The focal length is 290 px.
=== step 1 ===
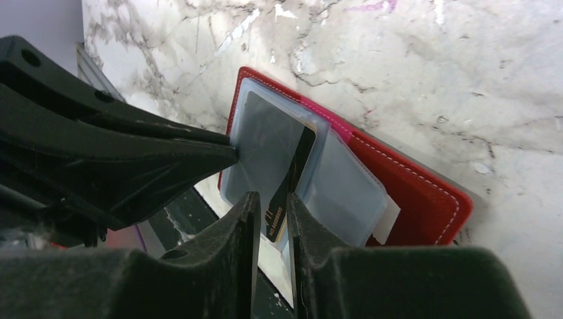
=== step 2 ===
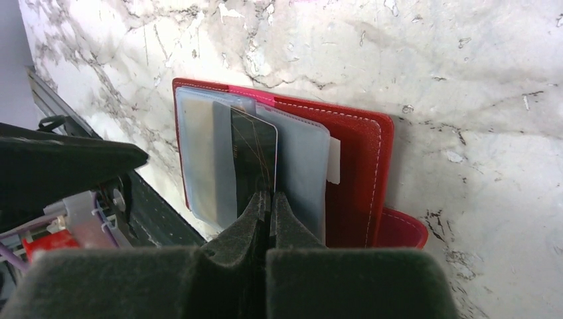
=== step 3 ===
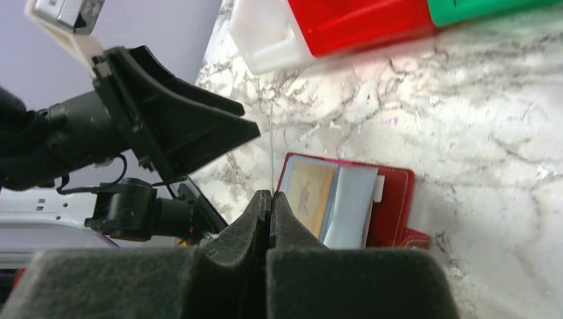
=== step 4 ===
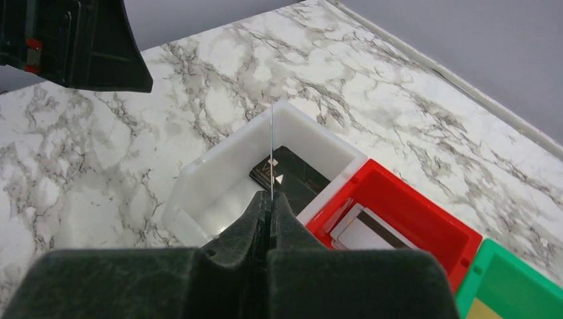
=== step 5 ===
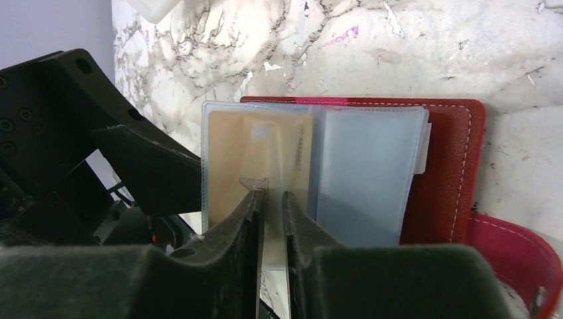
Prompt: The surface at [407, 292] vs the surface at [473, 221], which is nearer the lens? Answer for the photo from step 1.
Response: The surface at [407, 292]

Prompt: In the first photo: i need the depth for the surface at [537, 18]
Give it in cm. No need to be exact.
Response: 9 cm

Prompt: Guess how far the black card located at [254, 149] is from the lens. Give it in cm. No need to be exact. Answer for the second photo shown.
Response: 15 cm

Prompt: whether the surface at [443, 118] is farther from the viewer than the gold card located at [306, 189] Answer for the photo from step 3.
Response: Nope

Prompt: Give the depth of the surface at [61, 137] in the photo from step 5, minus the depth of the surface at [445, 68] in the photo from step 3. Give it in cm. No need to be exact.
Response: -7 cm

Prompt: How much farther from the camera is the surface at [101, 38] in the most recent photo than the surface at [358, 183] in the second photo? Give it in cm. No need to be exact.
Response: 43 cm

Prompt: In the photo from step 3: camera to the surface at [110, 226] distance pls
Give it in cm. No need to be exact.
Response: 39 cm

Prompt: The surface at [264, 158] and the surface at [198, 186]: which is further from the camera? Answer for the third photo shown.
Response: The surface at [198, 186]

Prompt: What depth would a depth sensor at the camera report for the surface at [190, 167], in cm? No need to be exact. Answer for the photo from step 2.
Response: 21 cm

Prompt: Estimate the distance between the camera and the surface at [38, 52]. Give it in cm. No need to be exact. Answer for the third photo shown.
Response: 55 cm

